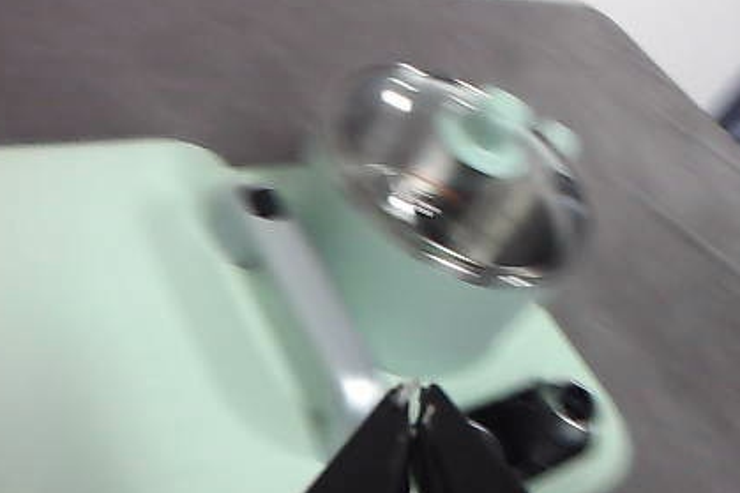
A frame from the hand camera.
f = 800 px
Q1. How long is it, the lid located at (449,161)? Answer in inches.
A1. The longest visible dimension of the lid located at (449,161) is 6.2 in.

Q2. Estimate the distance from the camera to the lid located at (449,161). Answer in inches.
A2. Judging by eye, the lid located at (449,161) is 17.7 in from the camera.

